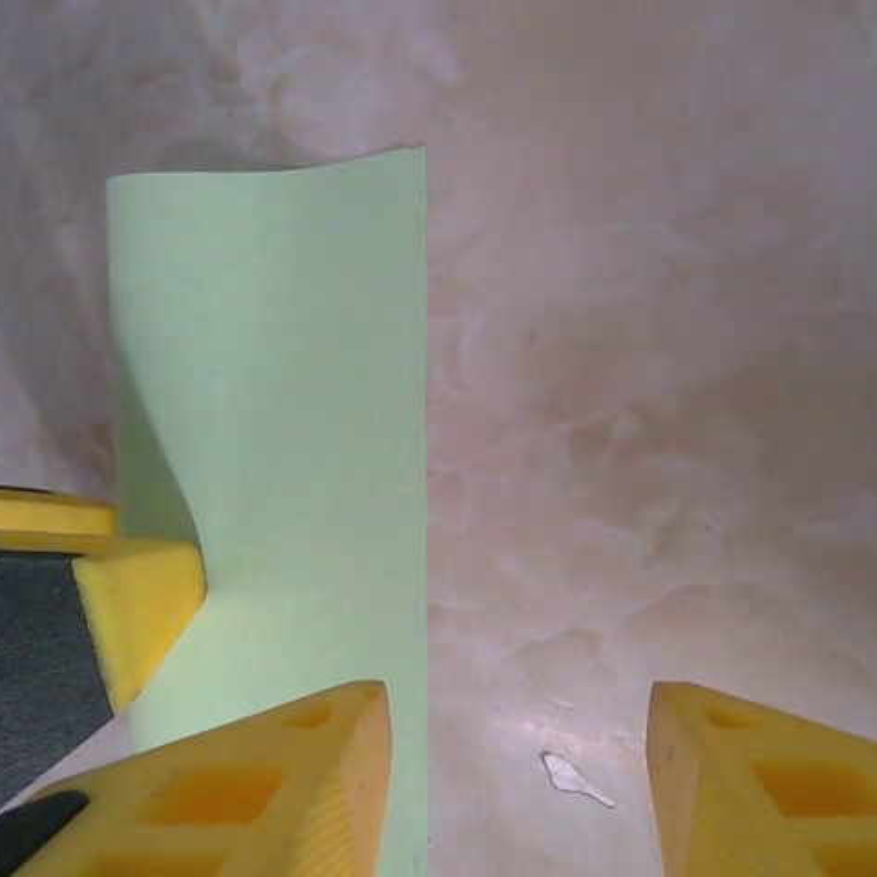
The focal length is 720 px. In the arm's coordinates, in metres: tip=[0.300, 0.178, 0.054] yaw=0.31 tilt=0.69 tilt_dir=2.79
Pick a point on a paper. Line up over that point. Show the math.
Paper: at (269, 291)
Where the gripper would land: (653, 630)
Gap right in the picture ≈ -0.096 m
Gap up in the picture ≈ 0.068 m
Picture right, in the arm's axes = (cos(yaw), sin(yaw)) = (cos(0.31), sin(0.31)) = (0.952, 0.305)
Picture up, in the arm's axes = (-sin(yaw), cos(yaw)) = (-0.305, 0.952)
Move = gap right · picture right + gap up · picture up = -0.096 · (0.952, 0.305) + 0.068 · (-0.305, 0.952) = (-0.112, 0.035) m
Target = tip + move = (0.300, 0.178) + (-0.112, 0.035) = (0.188, 0.213) m
Length of the move = √((-0.112)² + 0.035²) = 0.117 m
Lined up before the move (within 0.02 m)? 0.117 ≥ 0.02, so no
